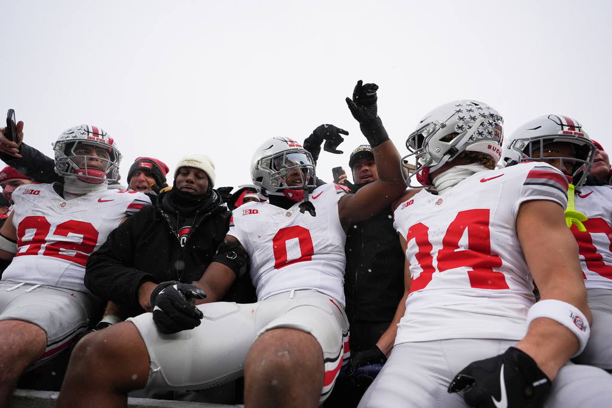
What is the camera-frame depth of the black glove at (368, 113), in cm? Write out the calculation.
Edge pixels: (359, 80), (373, 147)
True size across the view ≈ 26.7 cm
Size in pixels = √((373 − 359)² + (147 − 80)²) = 68 px
Focal length ≈ 290 px
Depth = focal length × true size / size in pixels = 290 × 26.7 / 68 = 113.9 cm
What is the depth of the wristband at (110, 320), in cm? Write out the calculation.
Edge pixels: (103, 316), (121, 321)
True size across the view ≈ 7.5 cm
Size in pixels = √((121 − 103)² + (321 − 316)²) = 19 px
Depth = focal length × true size / size in pixels = 290 × 7.5 / 19 = 114.5 cm
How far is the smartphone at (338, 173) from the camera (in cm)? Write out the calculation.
Edge pixels: (337, 166), (337, 183)
True size across the view ≈ 11.5 cm
Size in pixels = 183 − 166 = 17 px
Depth = focal length × true size / size in pixels = 290 × 11.5 / 17 = 196.2 cm
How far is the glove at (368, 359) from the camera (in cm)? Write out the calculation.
Edge pixels: (345, 371), (386, 356)
True size across the view ≈ 16.7 cm
Size in pixels = √((386 − 345)² + (371 − 356)²) = 44 px
Depth = focal length × true size / size in pixels = 290 × 16.7 / 44 = 110.1 cm
